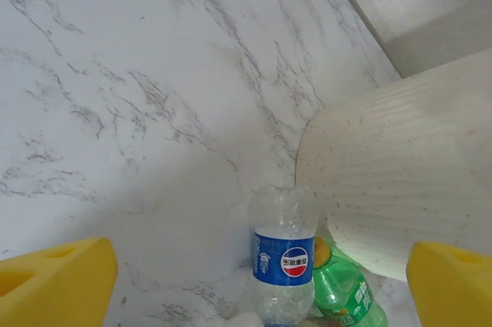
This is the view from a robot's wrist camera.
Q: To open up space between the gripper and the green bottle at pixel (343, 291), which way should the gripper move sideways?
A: left
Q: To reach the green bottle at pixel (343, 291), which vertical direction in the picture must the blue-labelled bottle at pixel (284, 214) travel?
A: down
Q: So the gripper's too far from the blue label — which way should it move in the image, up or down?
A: down
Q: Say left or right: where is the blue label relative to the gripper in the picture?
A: right
